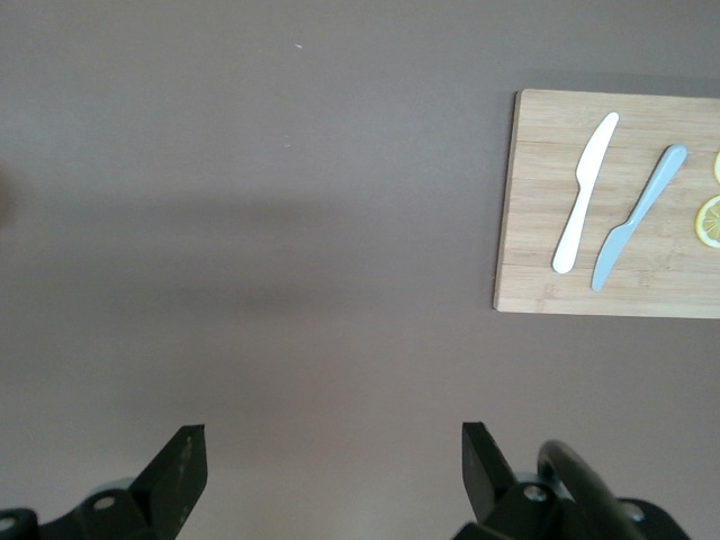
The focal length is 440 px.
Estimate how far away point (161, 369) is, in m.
0.508
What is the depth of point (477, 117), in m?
0.459
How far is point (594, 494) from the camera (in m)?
0.102
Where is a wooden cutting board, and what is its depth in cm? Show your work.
Position in the image: (666, 272)
Edge pixels: (607, 313), (614, 94)
Span in pixels = √((614 - 607)² + (313 - 94)²) = 219 px
Real span ≈ 23.9 cm
Distance = focal length × real span / span in pixels = 440 × 23.9 / 219 = 48.0 cm
